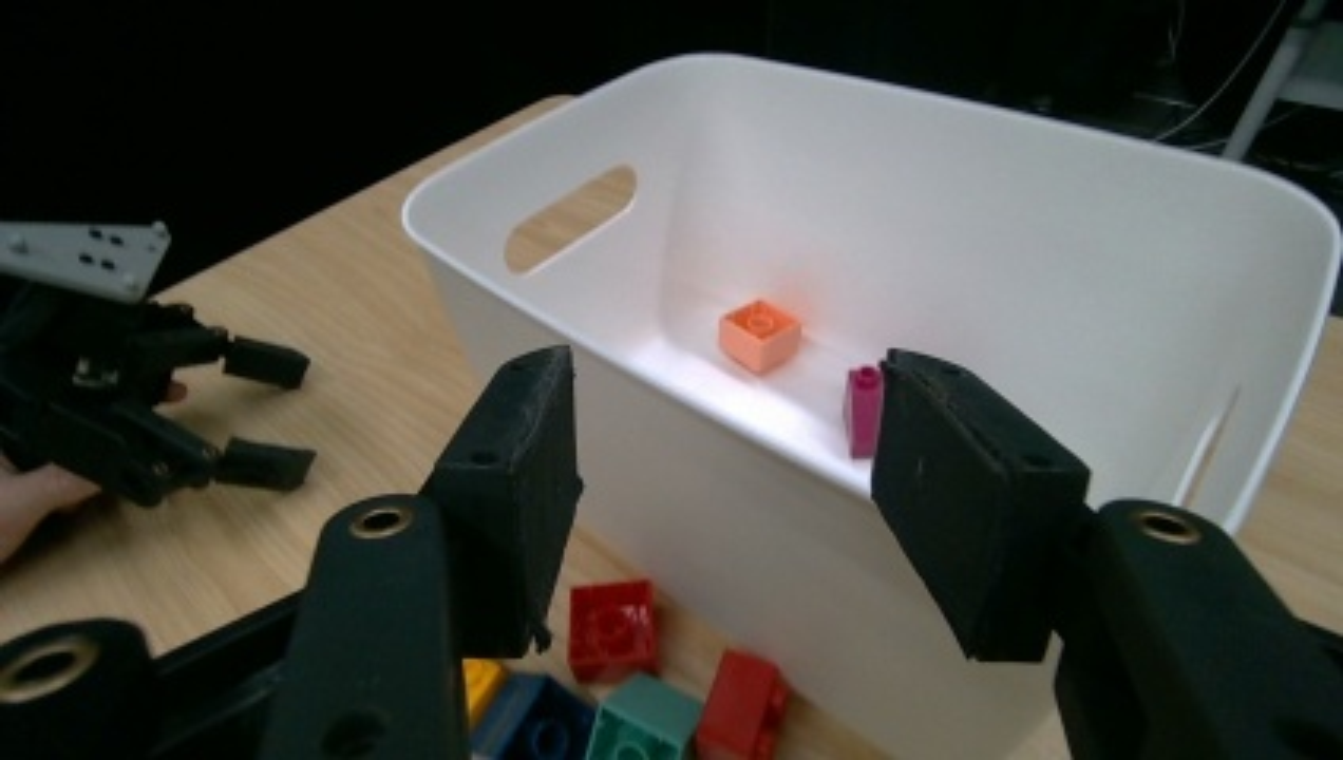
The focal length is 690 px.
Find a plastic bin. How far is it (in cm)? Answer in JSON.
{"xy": [1103, 264], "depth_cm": 25.5}
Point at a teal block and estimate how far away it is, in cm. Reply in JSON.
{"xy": [644, 723], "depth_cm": 22.3}
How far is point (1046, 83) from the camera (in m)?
1.870
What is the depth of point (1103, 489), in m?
0.294
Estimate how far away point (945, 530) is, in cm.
8.4
